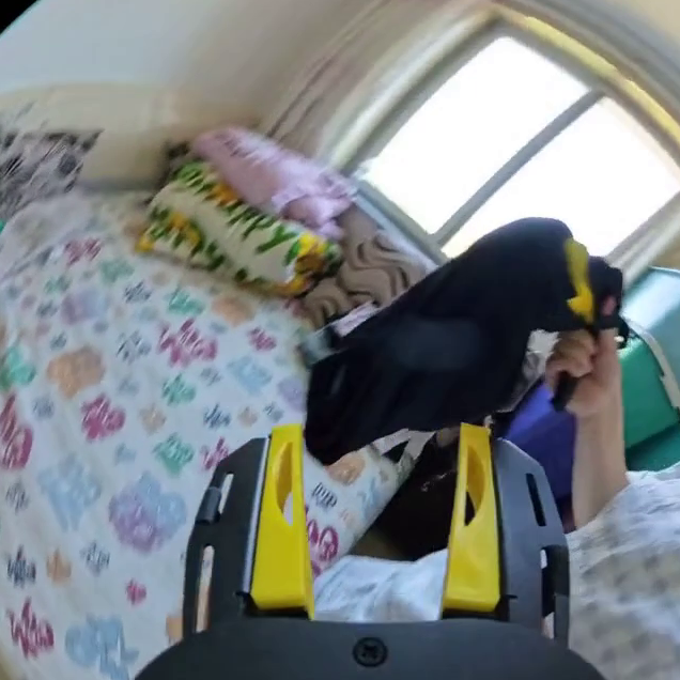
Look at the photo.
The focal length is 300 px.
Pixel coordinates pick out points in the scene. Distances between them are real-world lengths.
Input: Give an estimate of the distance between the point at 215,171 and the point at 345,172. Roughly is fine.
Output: 66 centimeters
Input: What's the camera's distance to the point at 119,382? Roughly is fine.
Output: 63 centimeters
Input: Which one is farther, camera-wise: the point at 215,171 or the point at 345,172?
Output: the point at 345,172
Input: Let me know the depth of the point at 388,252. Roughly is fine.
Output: 118 centimeters
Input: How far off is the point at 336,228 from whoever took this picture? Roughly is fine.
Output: 131 centimeters
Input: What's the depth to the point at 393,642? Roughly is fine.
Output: 3 centimeters
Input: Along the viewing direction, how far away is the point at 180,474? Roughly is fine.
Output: 56 centimeters
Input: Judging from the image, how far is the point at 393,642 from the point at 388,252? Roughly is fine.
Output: 123 centimeters
